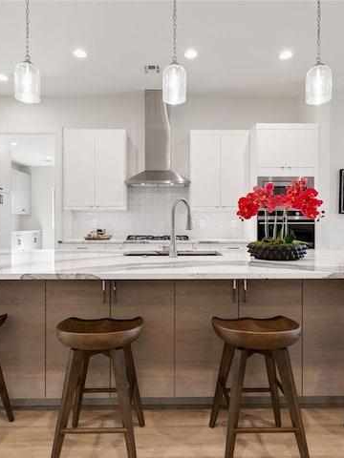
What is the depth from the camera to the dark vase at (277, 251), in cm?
233.2
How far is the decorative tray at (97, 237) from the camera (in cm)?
494.3
